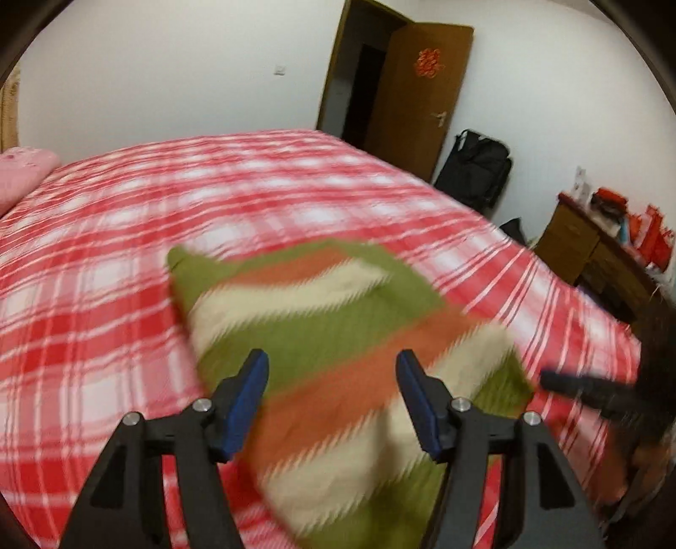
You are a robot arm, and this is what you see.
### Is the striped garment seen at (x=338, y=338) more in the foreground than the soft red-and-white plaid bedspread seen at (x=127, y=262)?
yes

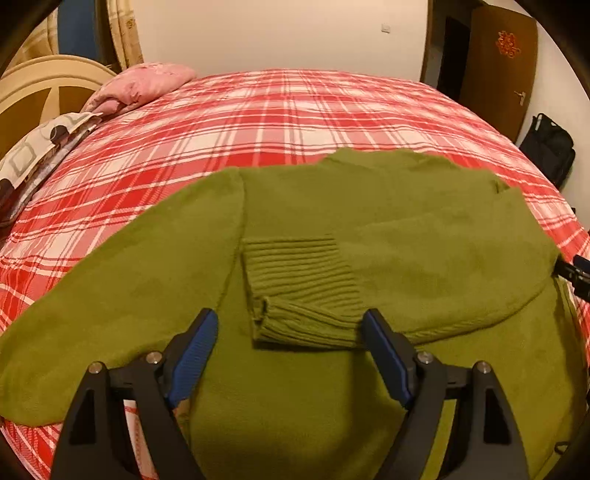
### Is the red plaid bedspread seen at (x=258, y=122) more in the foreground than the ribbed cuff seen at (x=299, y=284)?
no

